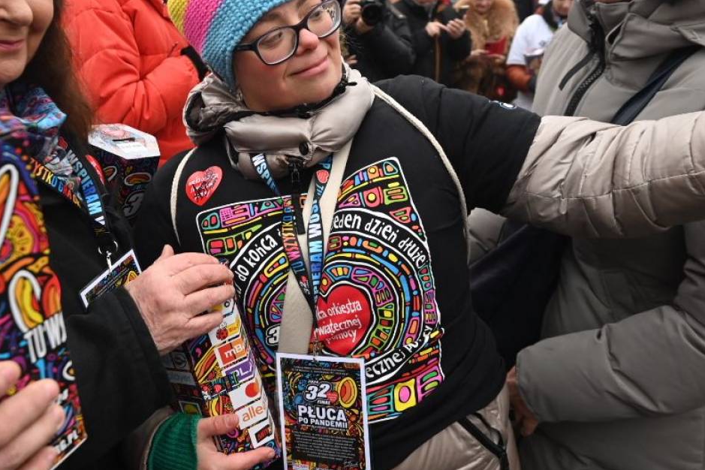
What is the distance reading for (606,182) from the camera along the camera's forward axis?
4.96ft

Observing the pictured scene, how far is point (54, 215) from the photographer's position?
49.3 inches

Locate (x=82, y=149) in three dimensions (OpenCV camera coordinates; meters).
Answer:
(-0.64, -0.20, 1.53)

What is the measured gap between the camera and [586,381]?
180cm

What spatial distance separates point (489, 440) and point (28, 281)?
1.18 m

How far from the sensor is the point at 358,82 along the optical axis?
1.56 metres

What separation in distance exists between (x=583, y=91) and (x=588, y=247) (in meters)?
0.45

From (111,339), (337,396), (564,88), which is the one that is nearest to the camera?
(111,339)

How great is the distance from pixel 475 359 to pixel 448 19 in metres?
5.73

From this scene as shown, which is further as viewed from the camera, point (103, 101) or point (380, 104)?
point (103, 101)

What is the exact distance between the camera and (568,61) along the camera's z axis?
217 cm

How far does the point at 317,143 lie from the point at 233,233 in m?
0.27

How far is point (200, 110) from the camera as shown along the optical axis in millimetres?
1578

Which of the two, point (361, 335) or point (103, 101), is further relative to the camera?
point (103, 101)

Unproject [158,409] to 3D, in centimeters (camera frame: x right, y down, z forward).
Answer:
(-40, 35, 138)

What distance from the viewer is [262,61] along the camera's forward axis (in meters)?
1.49

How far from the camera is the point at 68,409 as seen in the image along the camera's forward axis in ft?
2.89

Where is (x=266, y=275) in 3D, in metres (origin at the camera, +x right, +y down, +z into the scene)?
(-0.19, 0.09, 1.47)

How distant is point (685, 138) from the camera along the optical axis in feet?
4.68

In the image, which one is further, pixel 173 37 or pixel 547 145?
pixel 173 37

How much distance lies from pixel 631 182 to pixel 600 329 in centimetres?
49

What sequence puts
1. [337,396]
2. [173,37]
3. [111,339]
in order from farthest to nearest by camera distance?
[173,37]
[337,396]
[111,339]

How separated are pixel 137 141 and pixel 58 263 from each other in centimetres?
68
